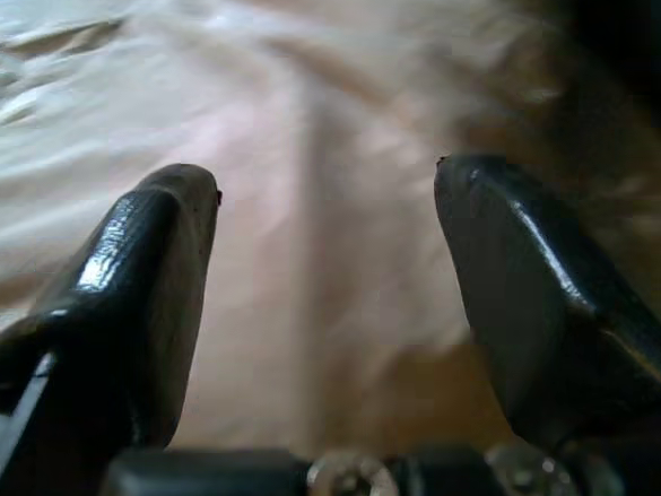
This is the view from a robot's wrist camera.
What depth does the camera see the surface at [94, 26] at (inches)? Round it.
17 in
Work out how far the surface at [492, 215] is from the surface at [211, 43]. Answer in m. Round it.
0.30 m
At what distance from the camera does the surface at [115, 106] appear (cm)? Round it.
30 cm
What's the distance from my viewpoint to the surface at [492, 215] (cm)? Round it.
7 cm
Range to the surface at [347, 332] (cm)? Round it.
15 cm
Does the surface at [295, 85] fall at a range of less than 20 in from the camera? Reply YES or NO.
YES
